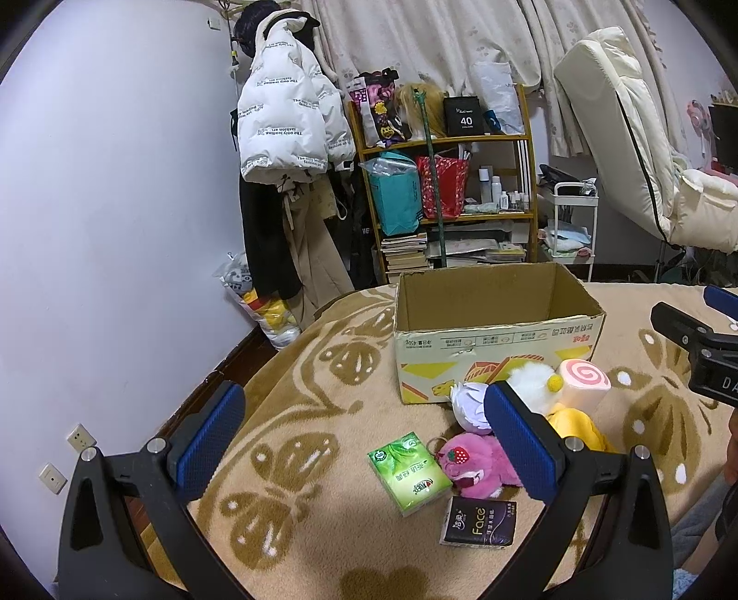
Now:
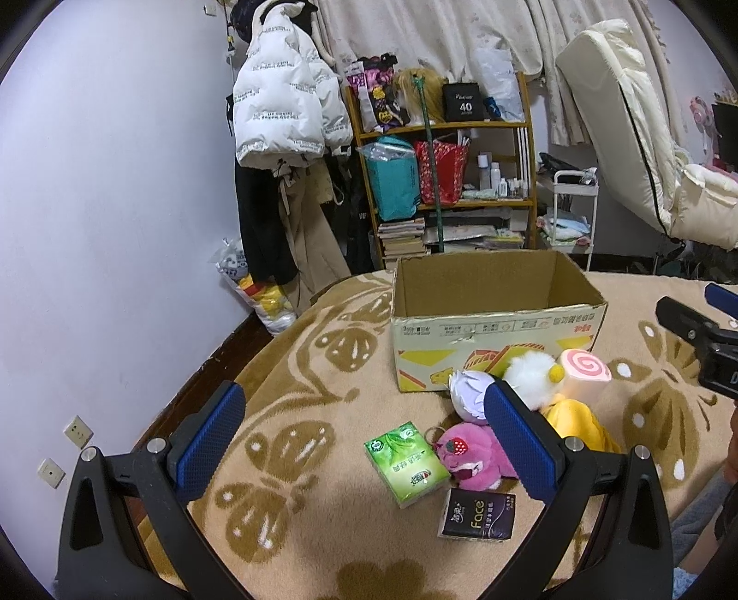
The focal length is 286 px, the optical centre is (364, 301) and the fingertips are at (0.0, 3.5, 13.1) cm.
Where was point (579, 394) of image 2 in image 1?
[578, 403]
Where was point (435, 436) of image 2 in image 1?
[437, 446]
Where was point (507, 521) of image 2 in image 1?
[508, 527]
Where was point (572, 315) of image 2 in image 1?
[571, 325]
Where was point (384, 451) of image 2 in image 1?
[387, 460]
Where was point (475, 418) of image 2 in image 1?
[476, 428]
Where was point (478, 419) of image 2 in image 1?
[478, 429]
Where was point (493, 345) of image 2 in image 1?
[493, 357]
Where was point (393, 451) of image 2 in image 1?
[396, 461]
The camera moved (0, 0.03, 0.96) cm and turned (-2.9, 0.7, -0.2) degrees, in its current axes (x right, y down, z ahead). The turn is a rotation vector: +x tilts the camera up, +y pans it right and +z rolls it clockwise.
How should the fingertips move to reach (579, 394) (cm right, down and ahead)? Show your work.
Same point in image 1: (578, 403)
Lens distortion: too large to triangulate
Depth by eye ≈ 22.5 cm
Right of the camera ≈ 22.7 cm
Down from the camera ≈ 9.9 cm
From the fingertips = (right, down, depth) − fingertips = (22.7, 9.9, 22.5) − (0.0, 3.5, 13.1) = (22.7, 6.4, 9.4) cm
Between the fingers? no
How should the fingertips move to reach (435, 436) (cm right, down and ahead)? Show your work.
Same point in image 1: (437, 446)
Lens distortion: too large to triangulate
Depth by eye ≈ 27.6 cm
Right of the camera ≈ 7.6 cm
Down from the camera ≈ 14.6 cm
From the fingertips = (right, down, depth) − fingertips = (7.6, 14.6, 27.6) − (0.0, 3.5, 13.1) = (7.6, 11.1, 14.5) cm
Between the fingers? no
